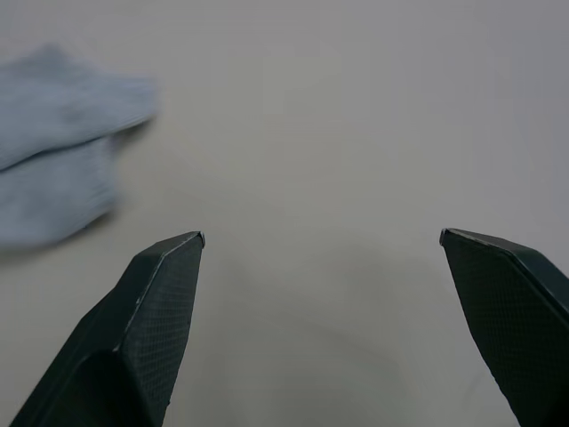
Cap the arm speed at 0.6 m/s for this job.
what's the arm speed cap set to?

The arm speed cap is 0.6 m/s.

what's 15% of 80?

15% of 80 is 12.

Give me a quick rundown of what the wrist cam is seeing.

Two dark, ridged gripper fingers come in from the bottom corners over a plain, pale greyish surface. A blurry light blue item that looks like folded fabric sits at the upper left. Nothing is between the fingers.

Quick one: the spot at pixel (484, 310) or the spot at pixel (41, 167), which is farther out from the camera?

The spot at pixel (41, 167).

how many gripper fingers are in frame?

Two

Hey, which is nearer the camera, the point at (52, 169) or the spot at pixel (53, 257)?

The spot at pixel (53, 257).

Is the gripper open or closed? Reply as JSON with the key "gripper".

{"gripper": "open"}

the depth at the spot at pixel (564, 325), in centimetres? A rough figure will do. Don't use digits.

Six centimetres.

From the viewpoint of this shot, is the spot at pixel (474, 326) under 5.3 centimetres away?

No.

